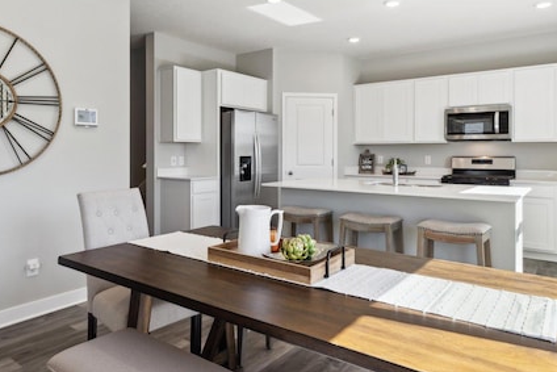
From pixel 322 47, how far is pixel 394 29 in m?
1.12

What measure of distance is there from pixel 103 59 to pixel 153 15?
124cm

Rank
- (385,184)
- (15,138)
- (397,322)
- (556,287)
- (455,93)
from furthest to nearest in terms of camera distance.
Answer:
1. (455,93)
2. (385,184)
3. (15,138)
4. (556,287)
5. (397,322)

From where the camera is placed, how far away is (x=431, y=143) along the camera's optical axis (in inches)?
230

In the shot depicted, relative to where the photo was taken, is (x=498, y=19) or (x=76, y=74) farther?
(x=498, y=19)

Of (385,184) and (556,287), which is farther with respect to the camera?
(385,184)

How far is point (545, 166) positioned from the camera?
515 cm

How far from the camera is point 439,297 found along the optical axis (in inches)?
52.5

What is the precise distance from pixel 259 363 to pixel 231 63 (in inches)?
179

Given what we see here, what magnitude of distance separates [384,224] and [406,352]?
237 cm

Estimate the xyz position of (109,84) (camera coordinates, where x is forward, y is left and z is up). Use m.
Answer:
(3.36, 1.39, 0.83)

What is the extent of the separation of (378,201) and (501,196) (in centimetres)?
95

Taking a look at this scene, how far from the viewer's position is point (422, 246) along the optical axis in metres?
3.21

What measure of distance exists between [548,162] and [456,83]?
141cm

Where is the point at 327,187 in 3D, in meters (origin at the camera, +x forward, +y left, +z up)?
(3.56, -0.41, 0.00)

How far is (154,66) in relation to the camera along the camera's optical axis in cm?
499

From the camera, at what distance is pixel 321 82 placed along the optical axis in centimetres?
596

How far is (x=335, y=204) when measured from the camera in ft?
12.7

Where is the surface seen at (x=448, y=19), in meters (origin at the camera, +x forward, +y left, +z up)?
(4.45, -1.82, 1.79)

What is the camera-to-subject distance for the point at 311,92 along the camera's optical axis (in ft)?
19.4

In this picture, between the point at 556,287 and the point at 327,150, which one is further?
the point at 327,150

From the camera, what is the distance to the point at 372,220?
3385 mm

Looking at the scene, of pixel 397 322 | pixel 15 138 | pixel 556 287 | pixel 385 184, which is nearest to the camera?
pixel 397 322
